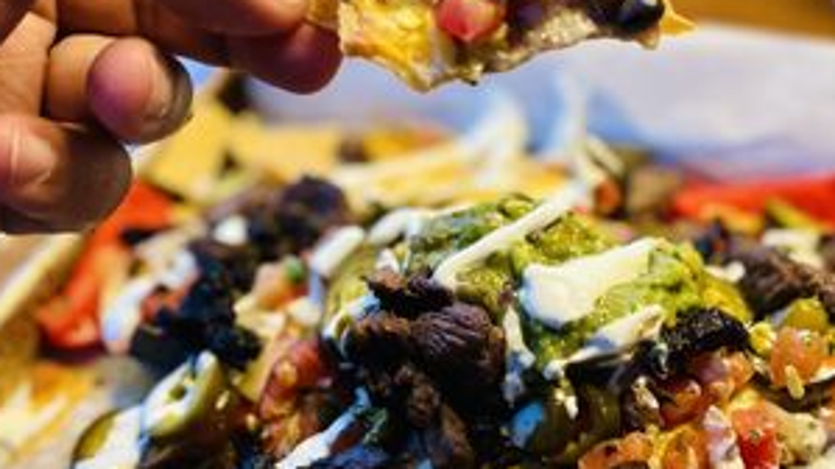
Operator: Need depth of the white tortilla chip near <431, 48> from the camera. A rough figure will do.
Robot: approximately 39 cm
